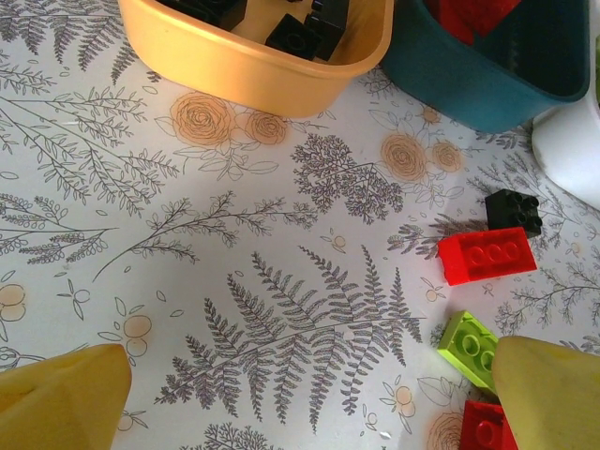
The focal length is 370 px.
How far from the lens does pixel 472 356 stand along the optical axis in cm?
22.9

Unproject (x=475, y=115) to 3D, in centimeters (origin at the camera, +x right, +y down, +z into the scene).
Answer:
(13.7, -8.7, 28.7)

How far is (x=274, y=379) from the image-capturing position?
195 mm

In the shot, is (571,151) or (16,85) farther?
(571,151)

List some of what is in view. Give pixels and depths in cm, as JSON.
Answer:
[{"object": "black cube", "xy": [515, 211], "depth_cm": 27.2}]

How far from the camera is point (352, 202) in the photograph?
0.811 ft

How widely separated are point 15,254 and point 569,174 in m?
0.39

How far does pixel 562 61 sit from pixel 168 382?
0.37 meters

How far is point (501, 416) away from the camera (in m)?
0.21

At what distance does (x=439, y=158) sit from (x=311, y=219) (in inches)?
4.94

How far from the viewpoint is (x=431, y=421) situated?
0.711ft

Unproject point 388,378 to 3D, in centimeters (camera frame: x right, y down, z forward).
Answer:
(5.1, 9.1, 21.6)

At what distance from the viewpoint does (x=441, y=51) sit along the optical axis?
0.800 ft

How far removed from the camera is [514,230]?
256 millimetres

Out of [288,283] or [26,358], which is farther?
[288,283]

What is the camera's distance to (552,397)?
7.2 centimetres

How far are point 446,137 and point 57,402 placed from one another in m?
0.30
